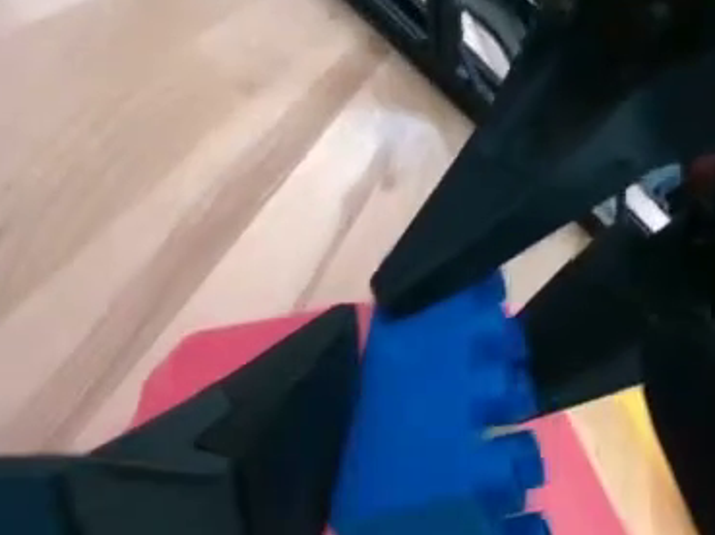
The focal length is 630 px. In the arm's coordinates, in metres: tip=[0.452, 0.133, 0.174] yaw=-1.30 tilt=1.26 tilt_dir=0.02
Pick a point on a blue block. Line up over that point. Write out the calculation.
Blue block: at (435, 479)
Spot straight below the gripper: (495, 326)
Offset right in the picture ≈ -0.011 m
Offset up in the picture ≈ -0.029 m
Picture right, in the arm's axes = (cos(yaw), sin(yaw)) = (cos(-1.30), sin(-1.30)) = (0.267, -0.964)
Picture up, in the arm's axes = (-sin(yaw), cos(yaw)) = (0.964, 0.267)
Move = offset right * picture right + offset up * picture up = -0.011 * (0.267, -0.964) + (-0.029) * (0.964, 0.267) = (-0.031, 0.003) m
Target = tip + move = (0.452, 0.133) + (-0.031, 0.003) = (0.421, 0.136) m
Length of the move = sqrt((-0.031)^2 + 0.003^2) = 0.031 m
Lined up to begin with (within 0.02 m)? 0.031 >= 0.02, so no
